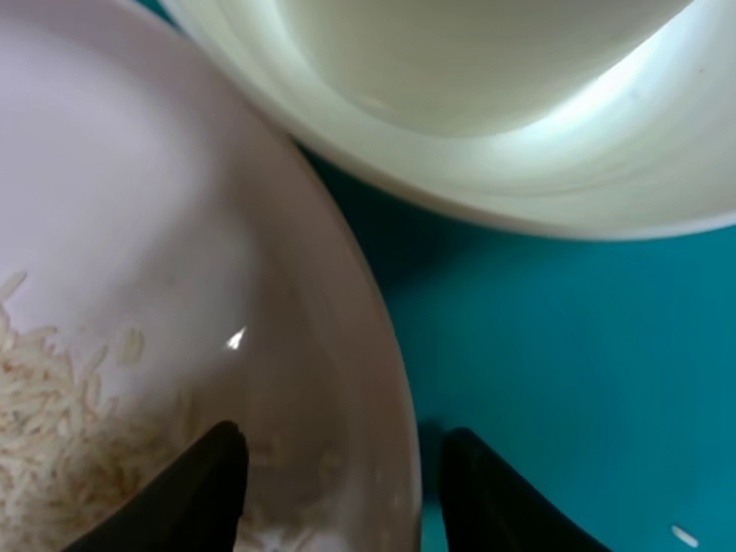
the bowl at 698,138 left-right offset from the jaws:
Right 5.9 centimeters
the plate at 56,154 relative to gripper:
Left 5.3 centimeters, up 4.9 centimeters, forward 2.3 centimeters
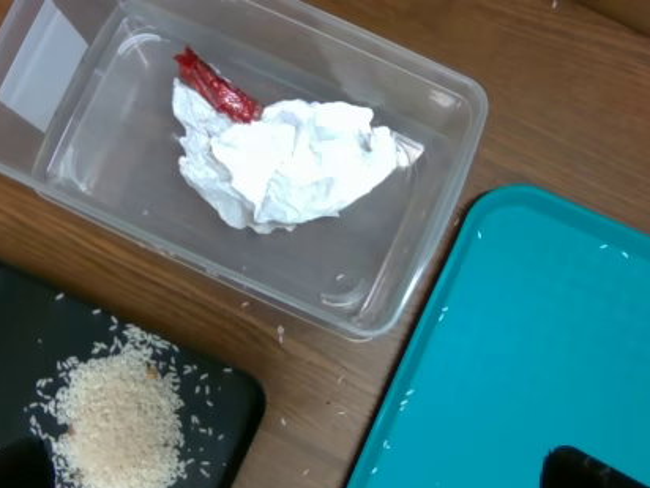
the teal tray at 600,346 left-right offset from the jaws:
Right 25.0 centimeters
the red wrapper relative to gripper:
Left 5.4 centimeters, up 2.7 centimeters, forward 34.3 centimeters
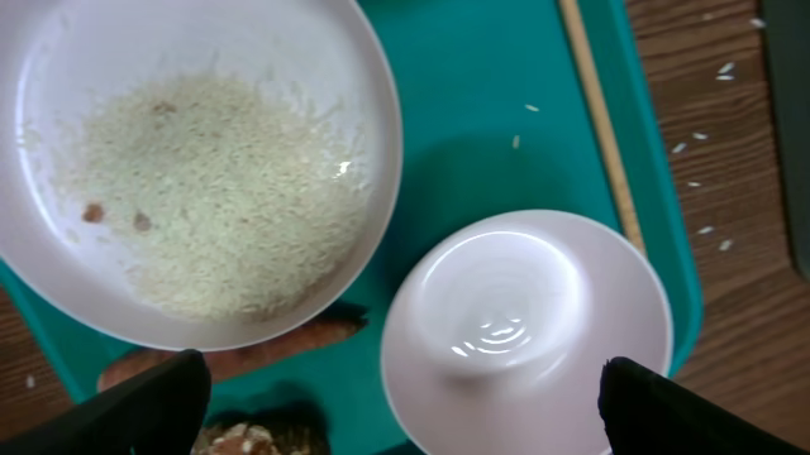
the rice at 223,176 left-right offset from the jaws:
Left 8.5 centimeters
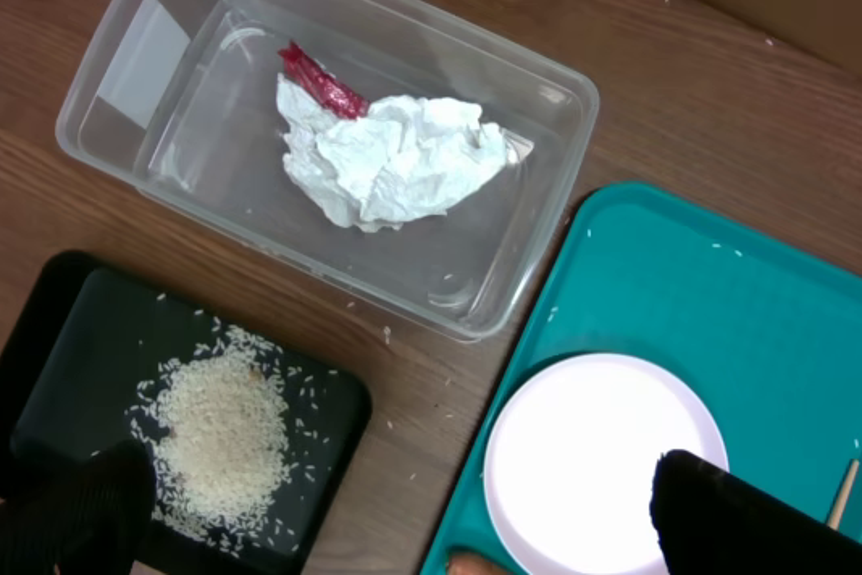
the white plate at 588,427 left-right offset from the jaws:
Right 14.5 centimeters
